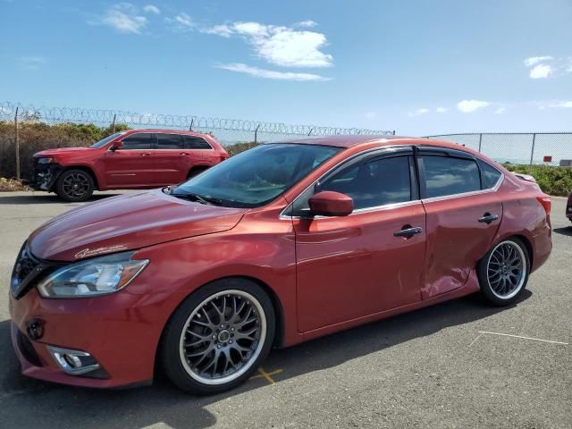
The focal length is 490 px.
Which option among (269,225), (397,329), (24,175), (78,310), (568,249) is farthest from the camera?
(24,175)

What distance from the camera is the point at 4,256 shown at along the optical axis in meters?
5.97

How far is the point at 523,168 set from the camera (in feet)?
68.6

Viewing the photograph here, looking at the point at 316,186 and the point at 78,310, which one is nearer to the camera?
the point at 78,310

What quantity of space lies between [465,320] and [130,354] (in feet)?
9.55

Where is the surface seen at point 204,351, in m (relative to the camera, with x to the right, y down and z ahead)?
(-0.49, 0.83, 2.97)

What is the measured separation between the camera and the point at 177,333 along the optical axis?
280 centimetres

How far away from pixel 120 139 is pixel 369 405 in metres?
10.7

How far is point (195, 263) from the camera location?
2.82 meters

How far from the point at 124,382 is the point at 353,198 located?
77.0 inches

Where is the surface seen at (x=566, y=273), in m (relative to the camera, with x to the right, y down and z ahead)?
(3.36, 0.70, 5.90)

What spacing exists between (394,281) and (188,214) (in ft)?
5.31

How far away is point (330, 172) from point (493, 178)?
193 cm

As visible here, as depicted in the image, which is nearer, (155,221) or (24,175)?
(155,221)

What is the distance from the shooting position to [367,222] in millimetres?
3559

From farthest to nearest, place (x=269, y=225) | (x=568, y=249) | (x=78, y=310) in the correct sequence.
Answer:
(x=568, y=249) > (x=269, y=225) > (x=78, y=310)

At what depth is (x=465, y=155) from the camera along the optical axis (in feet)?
14.7

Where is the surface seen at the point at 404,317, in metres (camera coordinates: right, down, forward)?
(1.05, 0.91, 4.35)

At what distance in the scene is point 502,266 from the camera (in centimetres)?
458

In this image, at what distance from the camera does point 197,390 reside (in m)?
2.95

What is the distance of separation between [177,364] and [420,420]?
1420mm

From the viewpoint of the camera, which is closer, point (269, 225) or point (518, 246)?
point (269, 225)

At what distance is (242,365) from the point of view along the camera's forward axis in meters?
3.12
